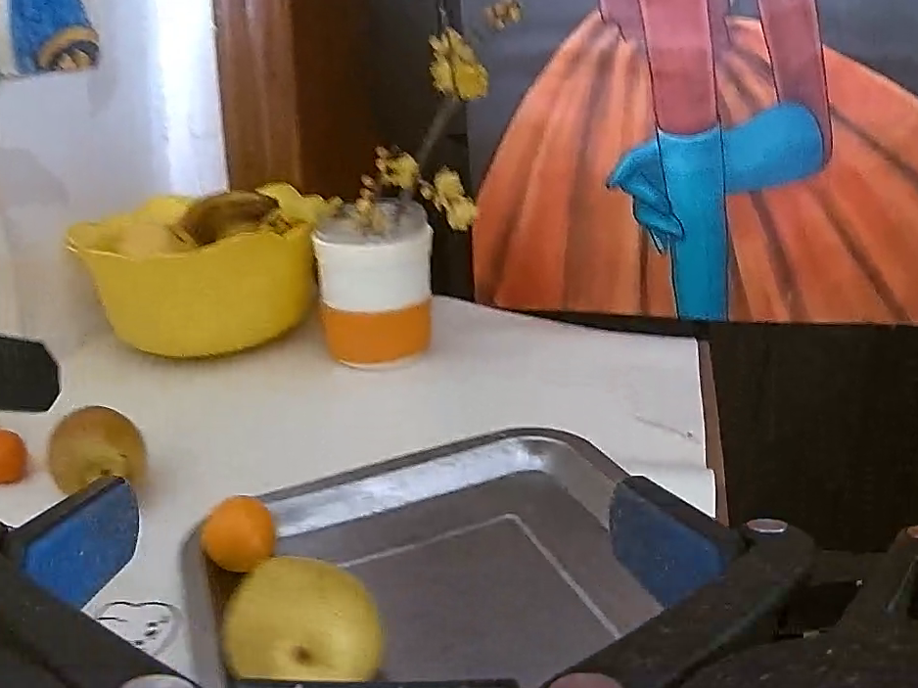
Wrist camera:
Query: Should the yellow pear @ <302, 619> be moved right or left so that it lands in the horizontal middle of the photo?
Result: right
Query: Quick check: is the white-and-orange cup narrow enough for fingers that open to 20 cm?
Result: yes
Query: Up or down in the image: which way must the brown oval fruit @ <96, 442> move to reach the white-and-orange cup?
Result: up
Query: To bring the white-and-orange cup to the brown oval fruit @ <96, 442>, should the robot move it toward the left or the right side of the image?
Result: left
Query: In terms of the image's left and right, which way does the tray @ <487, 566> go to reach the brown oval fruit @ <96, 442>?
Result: left
